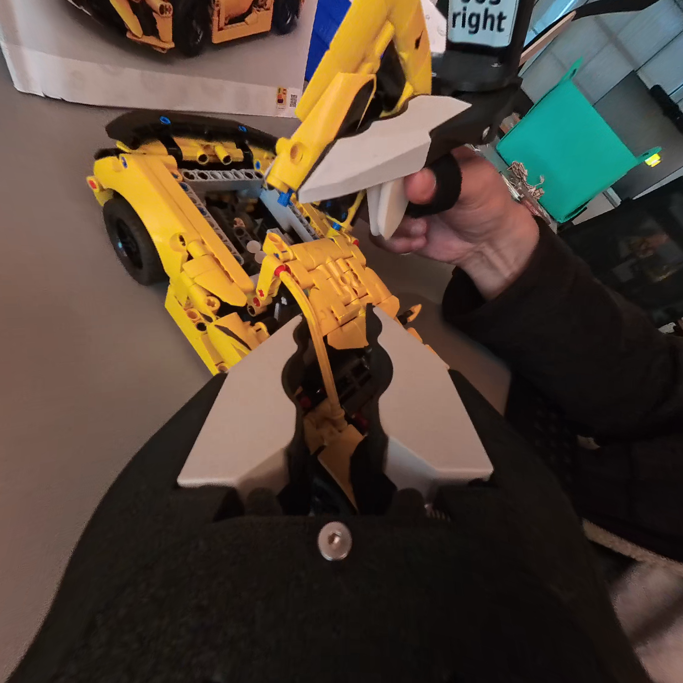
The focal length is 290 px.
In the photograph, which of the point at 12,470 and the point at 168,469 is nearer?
the point at 168,469

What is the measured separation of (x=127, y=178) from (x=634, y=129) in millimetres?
7056

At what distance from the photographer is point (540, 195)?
1.042 meters

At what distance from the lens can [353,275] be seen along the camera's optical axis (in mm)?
158

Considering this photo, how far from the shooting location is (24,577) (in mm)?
100

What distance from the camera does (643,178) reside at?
457.3 centimetres

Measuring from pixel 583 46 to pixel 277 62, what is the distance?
7.159m

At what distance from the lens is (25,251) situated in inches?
5.64

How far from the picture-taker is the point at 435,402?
8.3cm

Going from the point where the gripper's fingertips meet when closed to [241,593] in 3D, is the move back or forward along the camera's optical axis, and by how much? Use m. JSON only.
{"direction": "back", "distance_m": 0.109}

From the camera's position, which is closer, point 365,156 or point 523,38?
point 365,156

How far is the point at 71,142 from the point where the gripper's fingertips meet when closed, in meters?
0.208

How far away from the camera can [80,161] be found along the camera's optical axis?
181 millimetres

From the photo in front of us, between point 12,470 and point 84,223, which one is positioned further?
point 84,223

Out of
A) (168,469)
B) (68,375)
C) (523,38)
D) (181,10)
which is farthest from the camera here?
(181,10)

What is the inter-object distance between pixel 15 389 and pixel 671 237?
4.871 feet

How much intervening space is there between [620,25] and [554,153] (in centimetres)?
611.2

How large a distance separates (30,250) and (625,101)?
7161 millimetres

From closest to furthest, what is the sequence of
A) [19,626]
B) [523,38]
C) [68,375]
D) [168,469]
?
1. [168,469]
2. [19,626]
3. [68,375]
4. [523,38]

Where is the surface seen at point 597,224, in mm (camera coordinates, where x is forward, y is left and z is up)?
(1074, -958, 437)

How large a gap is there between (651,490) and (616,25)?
730.4 cm

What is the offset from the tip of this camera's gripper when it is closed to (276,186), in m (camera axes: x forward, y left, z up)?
(-0.035, 0.026, 0.049)

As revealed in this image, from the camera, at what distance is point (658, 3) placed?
3.968 metres

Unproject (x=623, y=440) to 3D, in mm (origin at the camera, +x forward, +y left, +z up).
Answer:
(319, -314, -111)

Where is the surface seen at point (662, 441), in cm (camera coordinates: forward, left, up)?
(28.5, -31.9, -9.9)

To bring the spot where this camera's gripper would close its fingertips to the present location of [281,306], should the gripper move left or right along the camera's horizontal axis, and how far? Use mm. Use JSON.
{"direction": "left", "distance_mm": 30}

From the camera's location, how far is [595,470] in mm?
303
